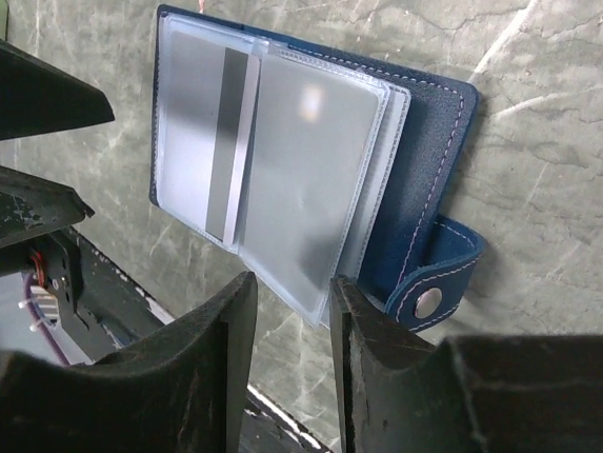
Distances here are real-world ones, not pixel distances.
I want to know how far point <333, 375> is from point <405, 52>. No need to be exact.
14 cm
Which one is more distant from the lens: point <447, 266> or point <298, 390>?
Point <298, 390>
What's the z-distance of point <405, 52> from the camera? No need to be exact.
13 cm
Tell me if point <542, 211> is farther away than point <80, 148>. Yes or no?
No
Find the depth of point <333, 375>. No need to be exact.
19 cm
Could you tell me how far apart point <447, 266> and point <285, 342> really are? No need to be exact.
11 cm
Tell me the distance from the viewpoint to point <285, 342>. No need to be exact.
20 cm
